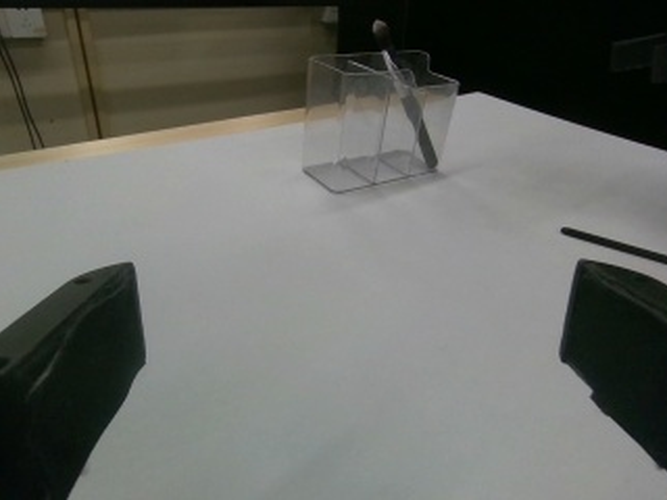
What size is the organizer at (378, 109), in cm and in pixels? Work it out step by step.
True size ≈ 13.2 cm
Opposite edges: (305, 121), (449, 121)
Size in the image = 449 - 305 = 144 px
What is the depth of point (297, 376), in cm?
22.4
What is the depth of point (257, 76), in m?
1.685
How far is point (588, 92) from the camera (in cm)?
98.9
